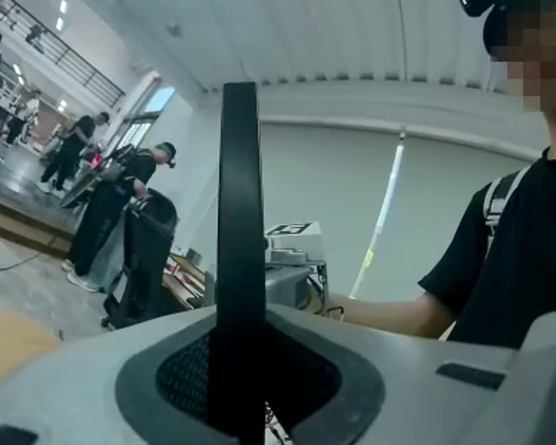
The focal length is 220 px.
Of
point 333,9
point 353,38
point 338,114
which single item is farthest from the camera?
point 338,114

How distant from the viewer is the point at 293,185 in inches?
87.74

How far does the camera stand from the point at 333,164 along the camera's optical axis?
2122mm

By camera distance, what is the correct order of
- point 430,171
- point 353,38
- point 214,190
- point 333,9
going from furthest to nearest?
point 214,190 → point 430,171 → point 353,38 → point 333,9

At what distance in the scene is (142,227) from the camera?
39.43 inches

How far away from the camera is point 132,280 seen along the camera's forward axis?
99.1cm

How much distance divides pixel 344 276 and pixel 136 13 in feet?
12.457

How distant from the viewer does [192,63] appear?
7.977ft

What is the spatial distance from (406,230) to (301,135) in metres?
1.447

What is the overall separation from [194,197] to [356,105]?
2.102m

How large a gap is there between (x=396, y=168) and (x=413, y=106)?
59.4 cm

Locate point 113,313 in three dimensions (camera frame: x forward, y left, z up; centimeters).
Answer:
(100.0, 91.9, -56.5)

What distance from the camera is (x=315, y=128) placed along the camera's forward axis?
7.593 ft

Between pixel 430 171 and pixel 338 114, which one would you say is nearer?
pixel 430 171

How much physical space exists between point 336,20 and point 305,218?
69.87 inches

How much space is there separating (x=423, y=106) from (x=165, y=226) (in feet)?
7.426

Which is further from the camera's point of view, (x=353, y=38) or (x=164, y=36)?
(x=164, y=36)

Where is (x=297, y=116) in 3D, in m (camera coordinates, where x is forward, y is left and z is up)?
(2.268, -0.247, 1.167)

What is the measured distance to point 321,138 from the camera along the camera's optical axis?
7.378 ft

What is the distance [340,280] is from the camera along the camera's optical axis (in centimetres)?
181.4

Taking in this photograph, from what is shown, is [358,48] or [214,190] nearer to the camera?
[358,48]

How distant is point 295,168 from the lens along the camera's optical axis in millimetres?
2268

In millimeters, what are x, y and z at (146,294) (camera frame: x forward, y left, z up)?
(1022, 692, -416)
